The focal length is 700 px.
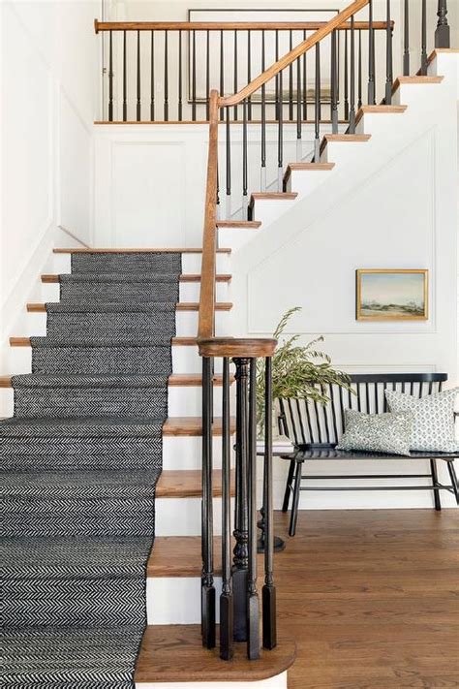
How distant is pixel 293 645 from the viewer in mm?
2094

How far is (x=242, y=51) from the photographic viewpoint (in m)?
7.03

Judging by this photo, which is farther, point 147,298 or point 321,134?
point 321,134

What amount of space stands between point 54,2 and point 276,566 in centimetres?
362

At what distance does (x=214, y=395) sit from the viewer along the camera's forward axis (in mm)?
3273

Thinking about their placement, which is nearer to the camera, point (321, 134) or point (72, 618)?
point (72, 618)

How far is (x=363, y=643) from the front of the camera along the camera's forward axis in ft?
8.39

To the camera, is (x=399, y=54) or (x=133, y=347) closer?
(x=133, y=347)

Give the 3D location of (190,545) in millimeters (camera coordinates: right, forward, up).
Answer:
(-138, 2465, -707)

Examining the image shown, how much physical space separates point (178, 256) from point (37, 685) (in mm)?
2997

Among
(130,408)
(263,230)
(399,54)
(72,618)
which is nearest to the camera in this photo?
(72,618)

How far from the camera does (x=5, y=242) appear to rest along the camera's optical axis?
347 cm

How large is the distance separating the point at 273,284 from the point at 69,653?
10.5 ft

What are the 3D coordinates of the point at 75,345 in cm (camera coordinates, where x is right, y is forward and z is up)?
(-79, 360, 0)

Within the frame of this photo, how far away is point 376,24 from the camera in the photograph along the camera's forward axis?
18.4 feet

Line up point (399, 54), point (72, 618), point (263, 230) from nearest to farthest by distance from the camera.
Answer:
point (72, 618) < point (263, 230) < point (399, 54)

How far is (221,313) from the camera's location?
154 inches

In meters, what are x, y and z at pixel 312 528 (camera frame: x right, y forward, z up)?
(0.49, 4.18, -1.10)

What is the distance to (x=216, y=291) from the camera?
4.19 meters

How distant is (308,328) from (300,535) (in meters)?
1.46

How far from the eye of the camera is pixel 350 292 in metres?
4.86

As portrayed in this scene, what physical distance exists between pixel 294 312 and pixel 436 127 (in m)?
1.59

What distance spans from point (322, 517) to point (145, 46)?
5.16m
